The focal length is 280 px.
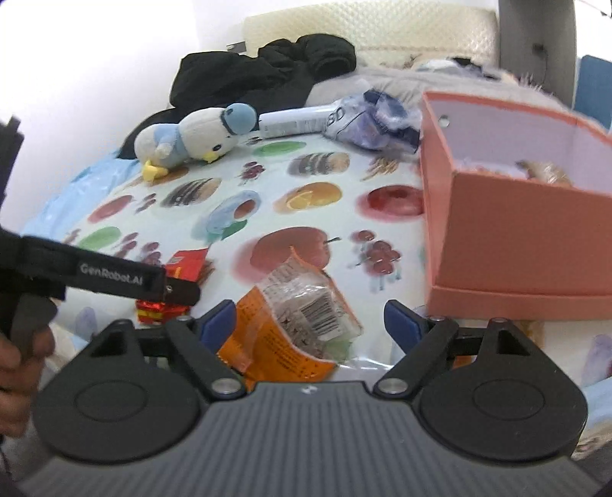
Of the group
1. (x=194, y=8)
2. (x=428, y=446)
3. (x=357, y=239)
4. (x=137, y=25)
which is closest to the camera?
(x=428, y=446)

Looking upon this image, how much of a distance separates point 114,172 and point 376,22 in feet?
5.822

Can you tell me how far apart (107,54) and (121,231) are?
1.488 m

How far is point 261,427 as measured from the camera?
0.145 feet

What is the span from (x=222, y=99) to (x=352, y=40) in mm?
1388

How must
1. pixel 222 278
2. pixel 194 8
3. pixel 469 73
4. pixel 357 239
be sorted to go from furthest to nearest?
pixel 194 8 > pixel 469 73 > pixel 357 239 > pixel 222 278

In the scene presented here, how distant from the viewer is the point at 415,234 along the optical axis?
28.6cm

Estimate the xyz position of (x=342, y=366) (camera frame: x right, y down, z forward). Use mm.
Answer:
(22, 87, 178)

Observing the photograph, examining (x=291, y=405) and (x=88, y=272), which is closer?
(x=291, y=405)

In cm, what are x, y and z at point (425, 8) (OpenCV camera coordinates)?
(75.3, -149.8, 128.6)

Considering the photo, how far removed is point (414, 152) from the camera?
422mm

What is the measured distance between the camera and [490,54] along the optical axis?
1.323 meters

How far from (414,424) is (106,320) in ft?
0.959

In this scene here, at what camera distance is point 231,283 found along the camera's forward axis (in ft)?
0.839

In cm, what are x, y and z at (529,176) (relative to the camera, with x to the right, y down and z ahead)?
(26.2, -7.3, 25.8)

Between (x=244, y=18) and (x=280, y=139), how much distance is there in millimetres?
1846

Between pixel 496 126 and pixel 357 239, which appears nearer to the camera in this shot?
pixel 357 239

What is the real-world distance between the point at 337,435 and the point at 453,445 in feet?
0.072

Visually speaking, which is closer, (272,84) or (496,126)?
(496,126)

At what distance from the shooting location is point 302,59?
78.8 centimetres

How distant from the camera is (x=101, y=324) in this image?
0.221 metres

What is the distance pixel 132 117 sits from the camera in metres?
1.357

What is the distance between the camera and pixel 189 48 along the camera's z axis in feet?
5.658
